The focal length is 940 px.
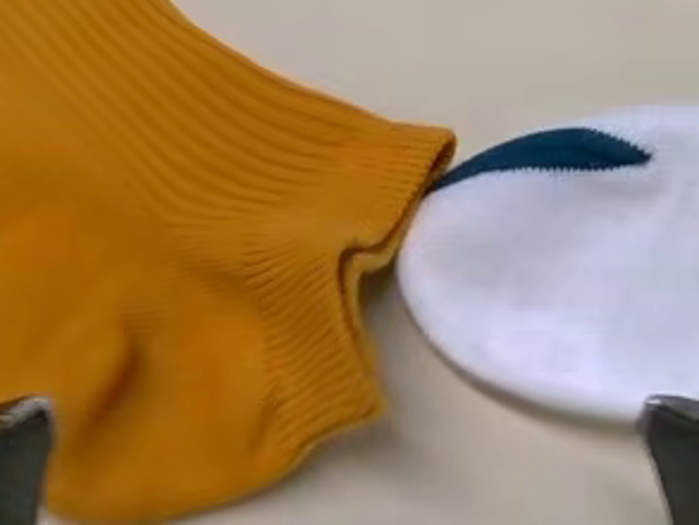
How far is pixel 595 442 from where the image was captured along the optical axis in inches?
6.01

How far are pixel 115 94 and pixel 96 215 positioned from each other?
0.110 feet

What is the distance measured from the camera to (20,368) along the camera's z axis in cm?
16.3

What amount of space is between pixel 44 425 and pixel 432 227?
0.305ft

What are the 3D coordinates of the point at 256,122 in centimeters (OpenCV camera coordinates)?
(-2.0, -2.9, 19.5)

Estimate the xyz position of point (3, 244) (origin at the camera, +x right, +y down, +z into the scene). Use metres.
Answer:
(-0.069, -0.004, 0.181)

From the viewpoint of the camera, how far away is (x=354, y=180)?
0.183 metres

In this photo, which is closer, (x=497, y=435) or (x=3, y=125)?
(x=497, y=435)

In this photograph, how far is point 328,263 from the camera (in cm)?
16.4

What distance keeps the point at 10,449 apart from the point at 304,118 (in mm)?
120

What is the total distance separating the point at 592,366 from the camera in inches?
6.13

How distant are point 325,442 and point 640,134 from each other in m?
0.086

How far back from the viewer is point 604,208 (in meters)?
0.175

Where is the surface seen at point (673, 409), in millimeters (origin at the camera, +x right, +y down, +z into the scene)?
(35, 16, 103)

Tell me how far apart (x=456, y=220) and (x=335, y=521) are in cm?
6.1

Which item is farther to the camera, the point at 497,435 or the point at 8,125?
the point at 8,125

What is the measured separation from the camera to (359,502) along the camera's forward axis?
148 millimetres

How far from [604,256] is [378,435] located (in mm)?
52

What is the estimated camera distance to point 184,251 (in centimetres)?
17.7

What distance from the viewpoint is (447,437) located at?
0.506 feet

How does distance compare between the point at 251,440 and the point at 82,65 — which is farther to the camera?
the point at 82,65
